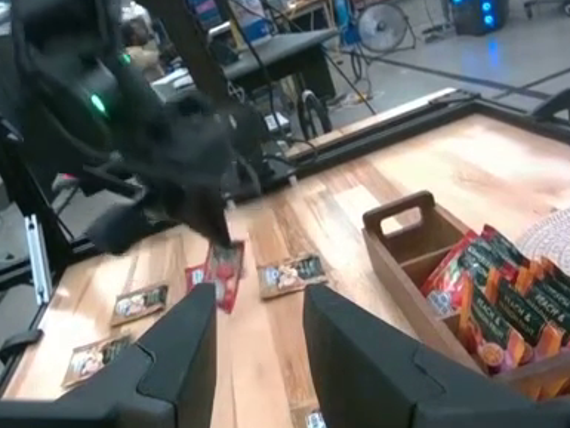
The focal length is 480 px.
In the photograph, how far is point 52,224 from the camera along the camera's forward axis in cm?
75.6

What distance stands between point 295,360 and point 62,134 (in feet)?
0.886

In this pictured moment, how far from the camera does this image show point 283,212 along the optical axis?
0.707 metres

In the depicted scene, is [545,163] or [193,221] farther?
[545,163]

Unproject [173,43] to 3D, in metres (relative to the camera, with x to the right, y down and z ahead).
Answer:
(-0.147, -0.225, 0.622)

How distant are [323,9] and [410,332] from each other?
206.73 inches

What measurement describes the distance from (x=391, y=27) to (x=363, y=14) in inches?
12.78

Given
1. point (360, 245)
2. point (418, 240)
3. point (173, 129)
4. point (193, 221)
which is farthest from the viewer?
point (360, 245)

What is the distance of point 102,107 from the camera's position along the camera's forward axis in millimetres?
314

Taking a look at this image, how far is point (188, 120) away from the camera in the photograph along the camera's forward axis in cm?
39.1

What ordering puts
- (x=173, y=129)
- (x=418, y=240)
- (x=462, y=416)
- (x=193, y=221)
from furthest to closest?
(x=418, y=240)
(x=193, y=221)
(x=173, y=129)
(x=462, y=416)

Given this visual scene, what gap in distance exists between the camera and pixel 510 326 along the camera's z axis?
0.304 meters

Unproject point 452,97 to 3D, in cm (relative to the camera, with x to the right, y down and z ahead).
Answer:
(27.5, -19.6, 85.3)

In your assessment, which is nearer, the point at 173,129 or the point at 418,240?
the point at 173,129

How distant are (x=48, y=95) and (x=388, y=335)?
291mm

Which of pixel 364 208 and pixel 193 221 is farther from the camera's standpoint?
pixel 364 208

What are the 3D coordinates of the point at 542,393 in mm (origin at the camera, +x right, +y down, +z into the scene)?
(138, 97, 282)

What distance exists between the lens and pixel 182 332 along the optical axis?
3.07 inches

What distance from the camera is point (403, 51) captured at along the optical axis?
5.176 m

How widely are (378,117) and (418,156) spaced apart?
22.0 cm

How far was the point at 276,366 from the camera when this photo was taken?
427 mm

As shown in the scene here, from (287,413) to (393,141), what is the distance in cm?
54.1

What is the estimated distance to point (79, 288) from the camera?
69.1cm
